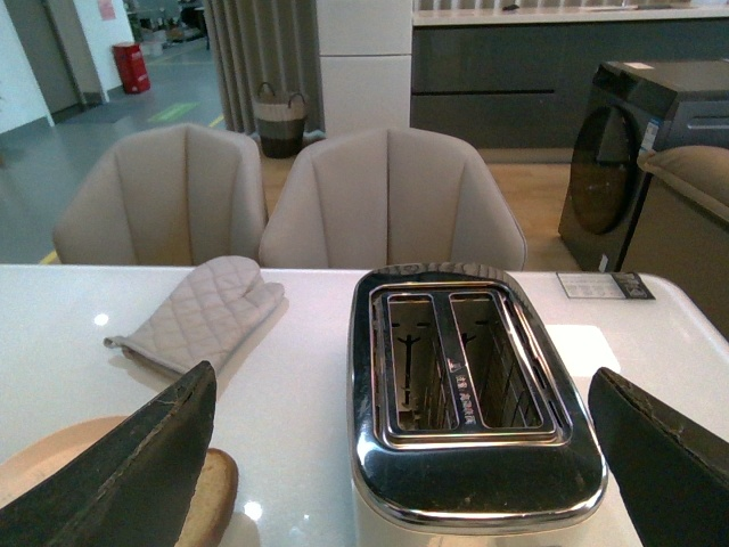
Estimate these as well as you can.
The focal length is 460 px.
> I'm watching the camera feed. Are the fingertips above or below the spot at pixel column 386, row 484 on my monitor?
Above.
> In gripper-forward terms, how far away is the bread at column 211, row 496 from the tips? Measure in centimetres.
16.1 cm.
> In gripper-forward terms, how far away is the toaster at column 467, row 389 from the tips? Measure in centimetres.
14.8 cm.
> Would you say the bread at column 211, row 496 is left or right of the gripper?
Left.
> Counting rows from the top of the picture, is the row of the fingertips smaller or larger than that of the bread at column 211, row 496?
Smaller.
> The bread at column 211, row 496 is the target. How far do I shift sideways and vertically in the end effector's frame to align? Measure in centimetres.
Left 13.8 cm; down 28.0 cm.
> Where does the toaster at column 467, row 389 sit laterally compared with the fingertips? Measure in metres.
Right 0.060 m.
